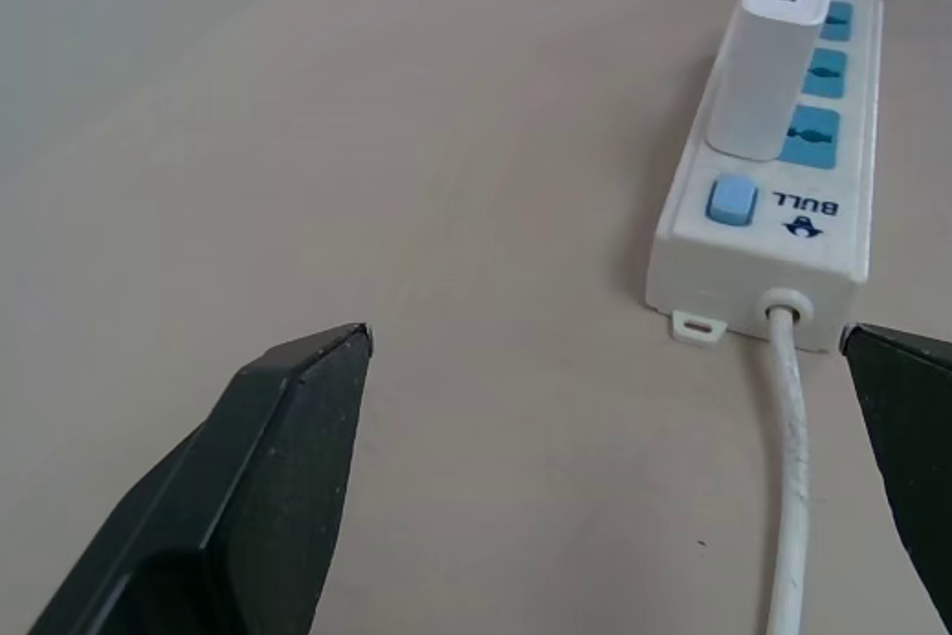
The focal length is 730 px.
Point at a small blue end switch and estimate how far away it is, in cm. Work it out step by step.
Location: (732, 200)
Edges: (711, 194), (755, 205)
Size in pixels = √((755 - 711)² + (205 - 194)²) = 45 px
Actual size ≈ 1.2 cm
Depth = focal length · actual size / size in pixels = 730 · 1.2 / 45 = 19.5 cm
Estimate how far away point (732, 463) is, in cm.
18.5
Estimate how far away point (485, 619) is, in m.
0.16
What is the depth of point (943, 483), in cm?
7.7
